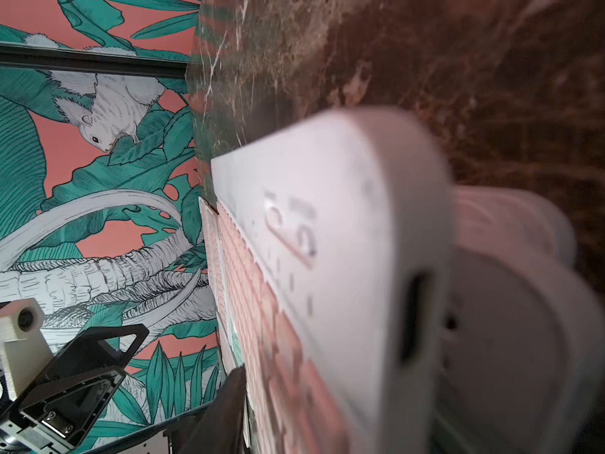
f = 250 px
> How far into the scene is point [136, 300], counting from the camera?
roughly 69 centimeters
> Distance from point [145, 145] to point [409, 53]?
roughly 73 centimeters
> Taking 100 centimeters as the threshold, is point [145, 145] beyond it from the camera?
nope
